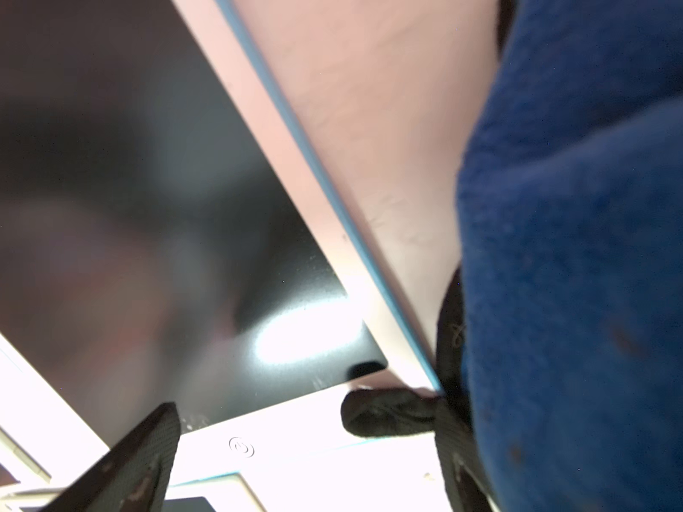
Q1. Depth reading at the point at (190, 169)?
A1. 0.088 metres

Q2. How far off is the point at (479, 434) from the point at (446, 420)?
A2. 0.017 metres

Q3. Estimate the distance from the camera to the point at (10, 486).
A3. 0.204 metres

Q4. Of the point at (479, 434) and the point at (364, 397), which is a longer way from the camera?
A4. the point at (364, 397)

